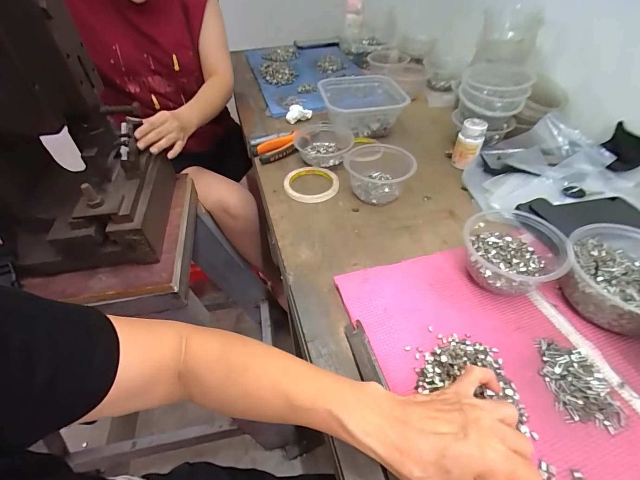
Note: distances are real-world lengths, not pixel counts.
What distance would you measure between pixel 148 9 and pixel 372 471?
0.927 metres

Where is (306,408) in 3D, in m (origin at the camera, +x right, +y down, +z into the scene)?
(-0.011, 0.138, 0.268)

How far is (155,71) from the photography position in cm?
77.5

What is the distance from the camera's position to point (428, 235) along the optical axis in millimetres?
502

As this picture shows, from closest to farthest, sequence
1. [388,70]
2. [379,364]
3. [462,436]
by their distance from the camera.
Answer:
[462,436] → [379,364] → [388,70]

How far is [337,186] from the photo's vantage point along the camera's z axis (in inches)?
22.62

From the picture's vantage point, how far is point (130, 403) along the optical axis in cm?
26.9

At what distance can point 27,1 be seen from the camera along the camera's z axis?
340mm

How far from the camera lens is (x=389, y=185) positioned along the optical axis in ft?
1.846

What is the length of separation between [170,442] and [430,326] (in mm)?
738

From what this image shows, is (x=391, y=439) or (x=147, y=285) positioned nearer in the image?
(x=391, y=439)

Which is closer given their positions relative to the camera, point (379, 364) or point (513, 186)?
point (379, 364)

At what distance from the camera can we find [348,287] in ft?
1.372

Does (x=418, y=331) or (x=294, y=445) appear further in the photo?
(x=294, y=445)

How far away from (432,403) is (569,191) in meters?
0.463

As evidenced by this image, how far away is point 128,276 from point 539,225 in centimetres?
57.6

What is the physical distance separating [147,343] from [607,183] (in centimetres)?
71.0

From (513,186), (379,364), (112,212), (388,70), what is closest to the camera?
(379,364)

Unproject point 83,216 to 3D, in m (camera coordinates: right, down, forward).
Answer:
(-0.328, -0.032, 0.453)

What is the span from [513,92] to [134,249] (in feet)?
2.168

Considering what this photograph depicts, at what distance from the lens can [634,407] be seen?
0.314 meters

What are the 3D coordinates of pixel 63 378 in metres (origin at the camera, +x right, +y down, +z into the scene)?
(-0.171, 0.092, 0.218)

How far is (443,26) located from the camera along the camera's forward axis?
0.945 meters
